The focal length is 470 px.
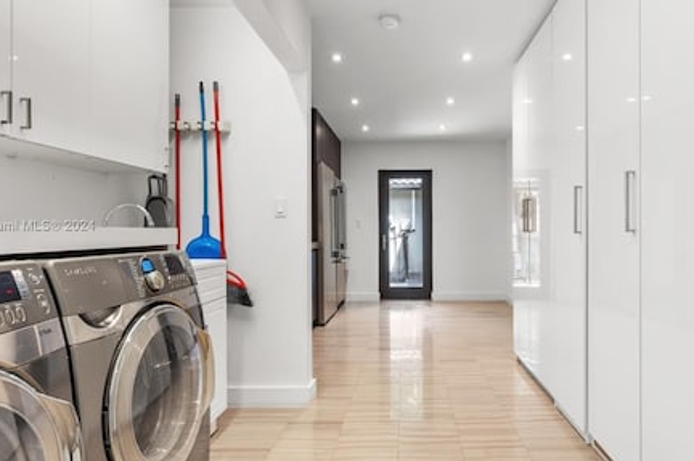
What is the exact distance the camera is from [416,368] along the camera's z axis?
3.79m

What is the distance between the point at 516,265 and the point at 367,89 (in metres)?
2.29

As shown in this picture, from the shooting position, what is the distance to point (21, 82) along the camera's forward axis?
1.87 m

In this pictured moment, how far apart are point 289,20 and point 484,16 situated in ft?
4.29

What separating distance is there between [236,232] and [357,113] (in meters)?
3.11

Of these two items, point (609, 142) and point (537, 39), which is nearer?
point (609, 142)

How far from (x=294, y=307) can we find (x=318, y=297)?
2.39 metres

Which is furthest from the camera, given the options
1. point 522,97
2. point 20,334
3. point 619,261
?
point 522,97

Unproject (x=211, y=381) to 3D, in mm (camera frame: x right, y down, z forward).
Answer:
(-496, 565, 1833)

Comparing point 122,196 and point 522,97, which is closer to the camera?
point 122,196

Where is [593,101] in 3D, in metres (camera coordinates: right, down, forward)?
(1.17, -0.61, 2.08)

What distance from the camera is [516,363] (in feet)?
12.5

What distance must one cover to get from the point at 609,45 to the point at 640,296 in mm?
1082

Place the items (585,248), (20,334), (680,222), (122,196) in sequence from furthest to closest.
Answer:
(122,196), (585,248), (680,222), (20,334)

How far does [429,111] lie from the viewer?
18.2ft

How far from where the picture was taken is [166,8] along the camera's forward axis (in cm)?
274

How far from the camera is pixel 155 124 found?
2688 millimetres

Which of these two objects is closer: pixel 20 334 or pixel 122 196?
pixel 20 334

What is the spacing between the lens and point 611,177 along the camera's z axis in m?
1.91

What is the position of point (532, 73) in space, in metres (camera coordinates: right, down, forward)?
(1.32, -1.12, 3.17)

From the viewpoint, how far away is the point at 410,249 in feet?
25.2

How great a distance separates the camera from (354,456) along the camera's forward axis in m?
2.33

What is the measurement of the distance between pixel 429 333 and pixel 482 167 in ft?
11.4
